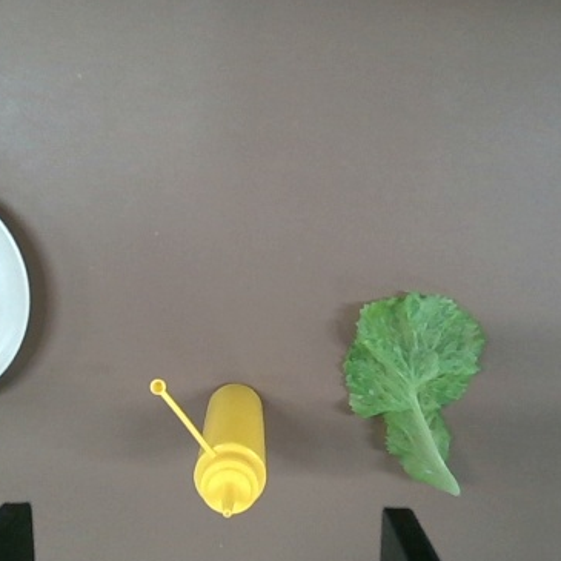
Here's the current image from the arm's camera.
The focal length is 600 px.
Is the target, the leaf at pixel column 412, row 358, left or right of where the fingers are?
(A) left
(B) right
B

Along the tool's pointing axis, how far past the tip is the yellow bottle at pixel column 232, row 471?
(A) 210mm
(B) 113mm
A

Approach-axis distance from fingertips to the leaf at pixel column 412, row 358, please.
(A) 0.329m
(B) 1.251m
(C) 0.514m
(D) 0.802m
A

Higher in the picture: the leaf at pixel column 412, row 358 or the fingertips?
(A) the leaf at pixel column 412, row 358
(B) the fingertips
A

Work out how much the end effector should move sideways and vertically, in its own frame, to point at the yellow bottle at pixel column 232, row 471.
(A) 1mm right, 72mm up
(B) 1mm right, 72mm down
B

